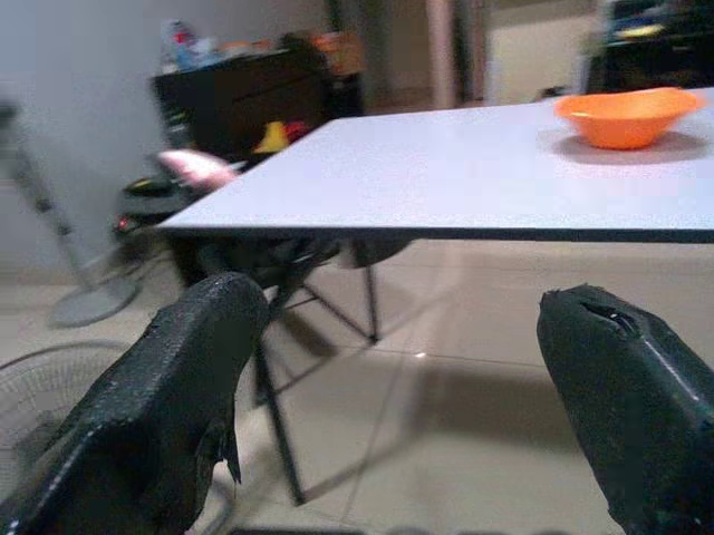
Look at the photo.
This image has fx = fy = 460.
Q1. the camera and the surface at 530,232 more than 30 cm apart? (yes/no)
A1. yes

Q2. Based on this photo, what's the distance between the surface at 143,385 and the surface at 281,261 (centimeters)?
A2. Straight line: 82.1 cm.

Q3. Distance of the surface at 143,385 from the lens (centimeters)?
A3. Roughly 6.2 cm from the viewpoint.

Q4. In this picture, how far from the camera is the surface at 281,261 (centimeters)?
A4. Estimated at 87.3 cm.

